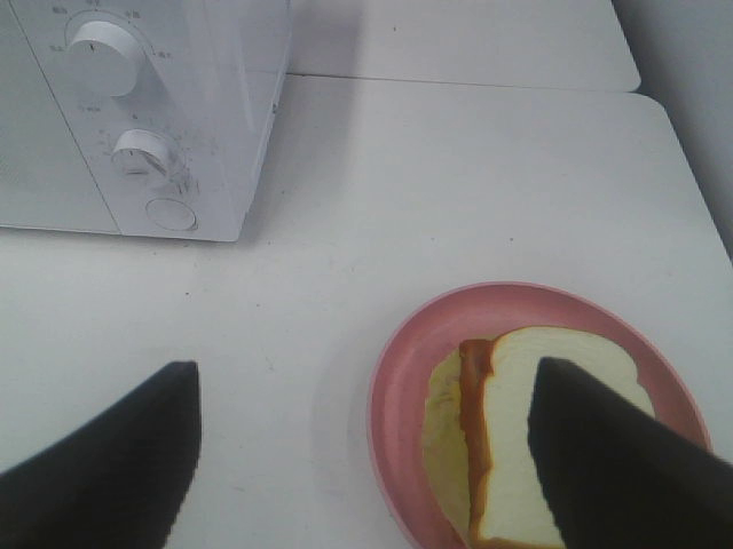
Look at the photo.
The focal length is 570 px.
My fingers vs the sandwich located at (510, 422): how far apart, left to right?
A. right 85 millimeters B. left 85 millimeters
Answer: A
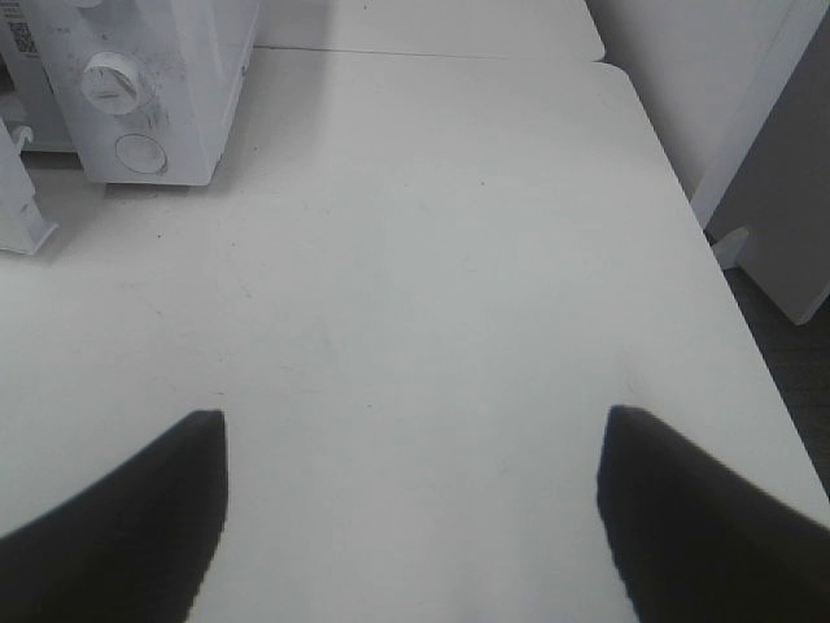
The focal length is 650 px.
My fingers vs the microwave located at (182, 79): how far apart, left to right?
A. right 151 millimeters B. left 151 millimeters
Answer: B
